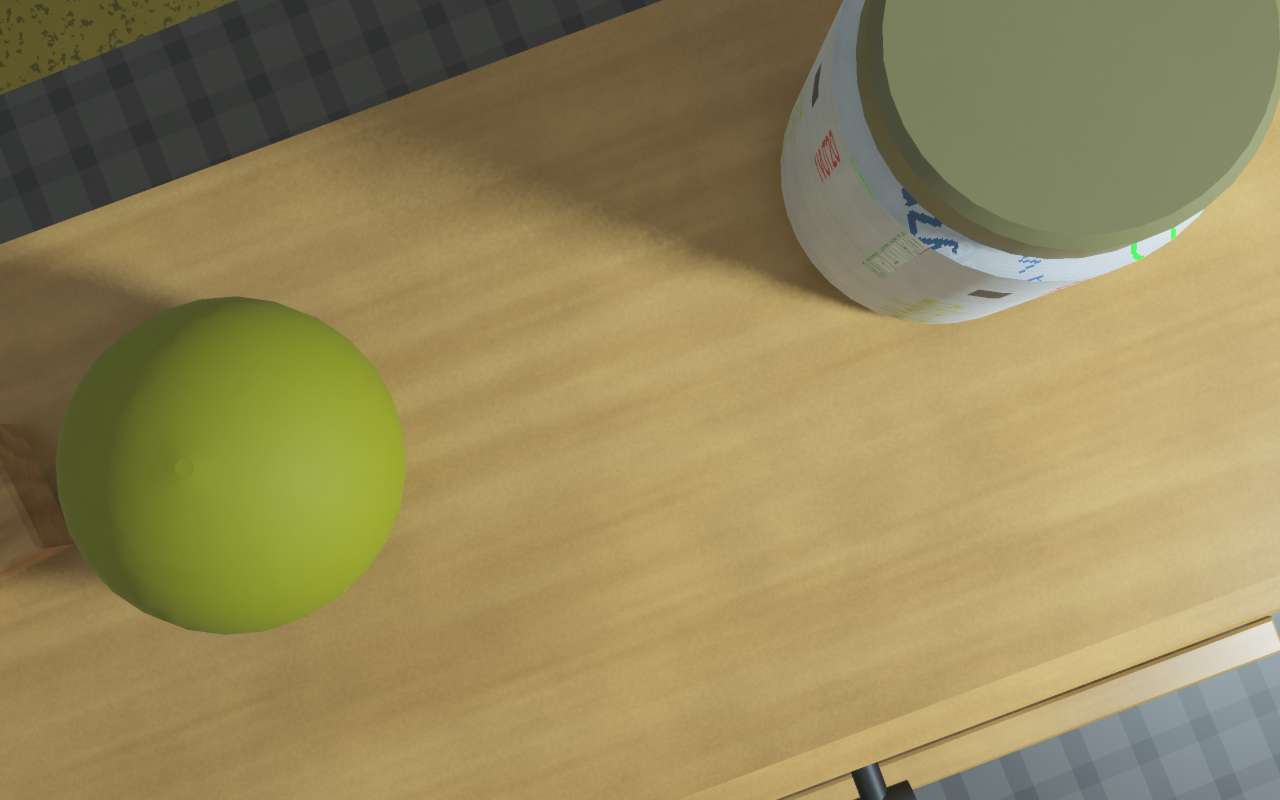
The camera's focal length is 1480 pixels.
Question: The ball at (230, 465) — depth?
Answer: 26.3 cm

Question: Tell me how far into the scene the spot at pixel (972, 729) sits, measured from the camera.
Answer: 49.5 cm

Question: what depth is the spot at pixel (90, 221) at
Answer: 33.0 cm

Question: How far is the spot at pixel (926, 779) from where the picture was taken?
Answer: 49.4 cm

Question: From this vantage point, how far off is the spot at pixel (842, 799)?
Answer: 49.4 cm

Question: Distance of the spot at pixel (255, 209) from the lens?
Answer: 33.0 cm

